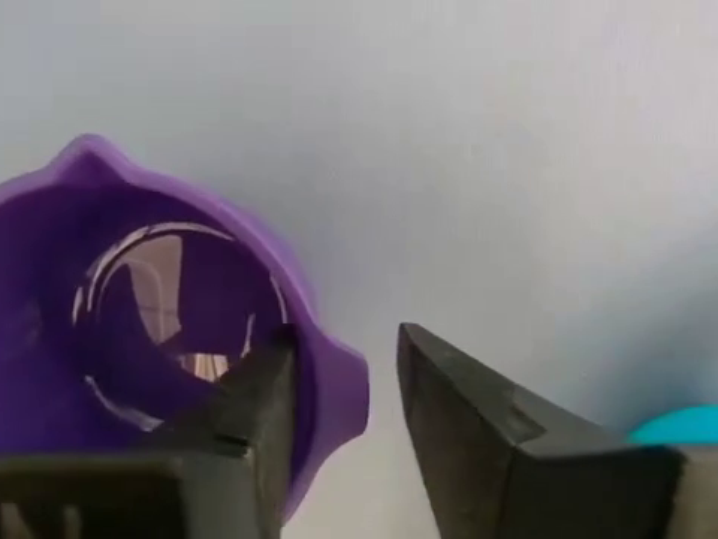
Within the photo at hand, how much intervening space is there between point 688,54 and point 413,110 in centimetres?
7.4

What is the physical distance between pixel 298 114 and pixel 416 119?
33mm

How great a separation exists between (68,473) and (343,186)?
0.382ft

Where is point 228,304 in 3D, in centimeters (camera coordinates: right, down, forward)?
(-3.4, 0.9, 12.5)

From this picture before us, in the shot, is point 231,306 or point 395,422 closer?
point 231,306

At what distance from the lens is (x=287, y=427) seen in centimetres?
8.1

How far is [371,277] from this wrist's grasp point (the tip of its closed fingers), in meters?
0.039

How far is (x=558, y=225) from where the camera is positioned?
0.144 metres

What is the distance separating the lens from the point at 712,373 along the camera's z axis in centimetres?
15.0

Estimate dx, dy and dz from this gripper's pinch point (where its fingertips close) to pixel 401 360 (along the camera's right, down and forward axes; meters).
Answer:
(0.009, 0.000, -0.005)

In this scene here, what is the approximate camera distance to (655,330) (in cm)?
14.8

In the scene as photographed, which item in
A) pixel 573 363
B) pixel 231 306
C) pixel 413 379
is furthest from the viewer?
pixel 573 363

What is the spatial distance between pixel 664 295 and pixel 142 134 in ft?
0.514

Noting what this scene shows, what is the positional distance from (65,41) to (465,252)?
0.431ft

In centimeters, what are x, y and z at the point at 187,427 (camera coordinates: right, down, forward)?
(-2.2, 2.0, 6.2)

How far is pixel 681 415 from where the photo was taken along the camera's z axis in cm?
14.7

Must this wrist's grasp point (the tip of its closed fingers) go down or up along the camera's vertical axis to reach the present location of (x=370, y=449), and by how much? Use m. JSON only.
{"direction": "down", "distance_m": 0.036}

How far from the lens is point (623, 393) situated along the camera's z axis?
0.150 m

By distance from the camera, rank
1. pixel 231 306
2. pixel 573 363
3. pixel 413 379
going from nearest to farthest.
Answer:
pixel 413 379 → pixel 231 306 → pixel 573 363

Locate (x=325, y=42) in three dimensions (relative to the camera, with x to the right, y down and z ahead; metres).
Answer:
(-0.010, -0.063, 0.137)

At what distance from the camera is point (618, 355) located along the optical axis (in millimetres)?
149

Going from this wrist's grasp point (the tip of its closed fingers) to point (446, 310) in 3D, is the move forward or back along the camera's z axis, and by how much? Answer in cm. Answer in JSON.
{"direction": "forward", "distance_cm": 3.6}

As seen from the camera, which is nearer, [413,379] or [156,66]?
[413,379]

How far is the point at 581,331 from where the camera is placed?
0.148m

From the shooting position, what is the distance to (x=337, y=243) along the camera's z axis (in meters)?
0.143

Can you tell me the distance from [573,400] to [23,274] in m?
0.148

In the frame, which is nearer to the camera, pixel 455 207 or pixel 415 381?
pixel 415 381
